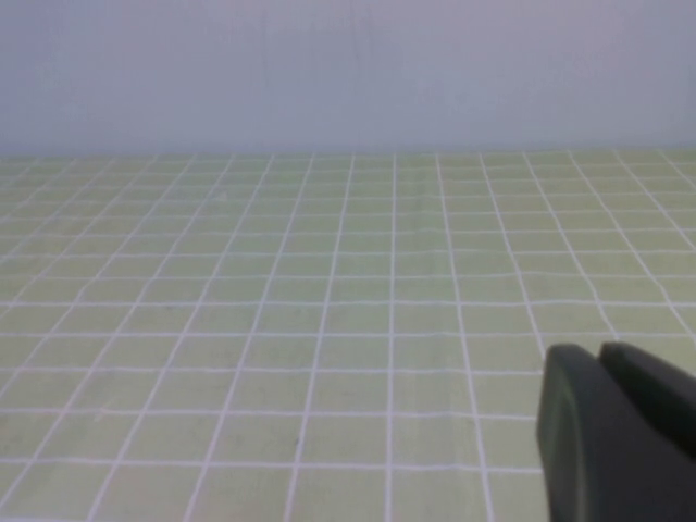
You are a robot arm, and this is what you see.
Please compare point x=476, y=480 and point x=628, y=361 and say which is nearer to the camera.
point x=628, y=361

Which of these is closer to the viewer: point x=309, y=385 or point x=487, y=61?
point x=309, y=385

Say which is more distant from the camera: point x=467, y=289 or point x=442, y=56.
point x=442, y=56

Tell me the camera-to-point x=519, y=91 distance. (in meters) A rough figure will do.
0.69 meters

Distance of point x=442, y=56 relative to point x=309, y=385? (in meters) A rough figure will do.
0.42 meters

